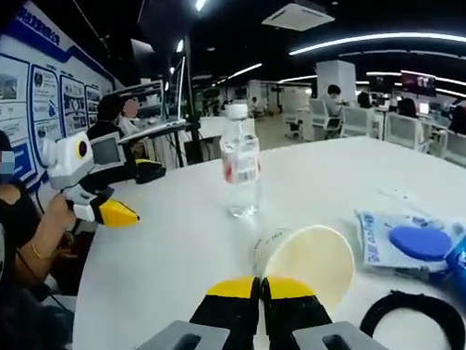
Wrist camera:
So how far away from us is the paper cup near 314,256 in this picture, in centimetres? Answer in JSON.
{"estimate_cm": 12.1}
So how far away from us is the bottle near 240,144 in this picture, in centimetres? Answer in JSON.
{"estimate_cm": 27.2}
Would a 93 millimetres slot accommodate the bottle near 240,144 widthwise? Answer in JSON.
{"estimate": true}
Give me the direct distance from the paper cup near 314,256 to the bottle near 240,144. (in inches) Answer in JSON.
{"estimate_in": 7.7}
